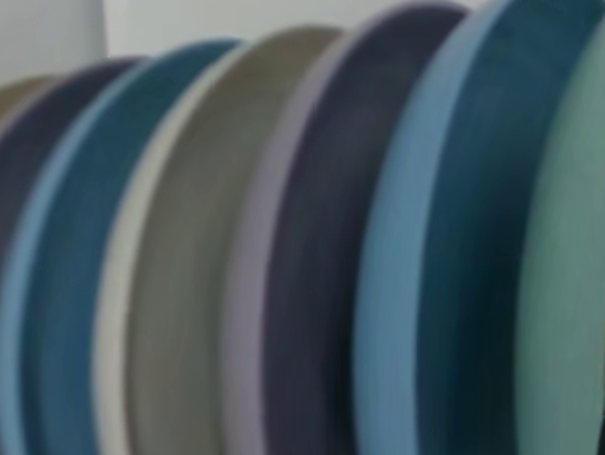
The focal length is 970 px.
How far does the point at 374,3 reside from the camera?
0.425 m

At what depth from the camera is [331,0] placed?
0.437 meters

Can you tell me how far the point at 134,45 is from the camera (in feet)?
1.637

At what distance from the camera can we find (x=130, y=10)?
0.498m
